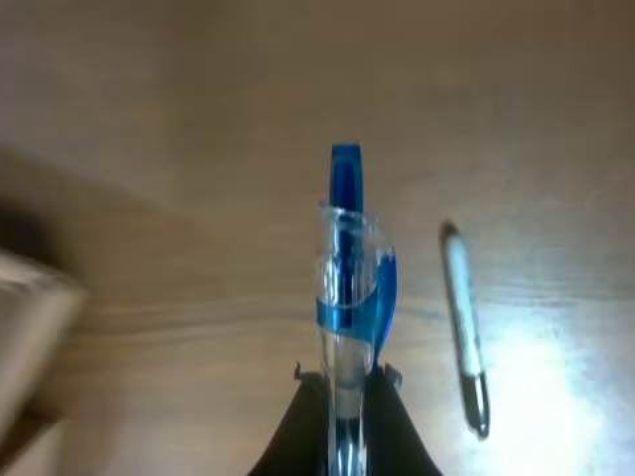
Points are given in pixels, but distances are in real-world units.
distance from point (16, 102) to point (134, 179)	7.4 cm
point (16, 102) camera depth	24.7 cm
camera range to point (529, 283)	24.0 cm
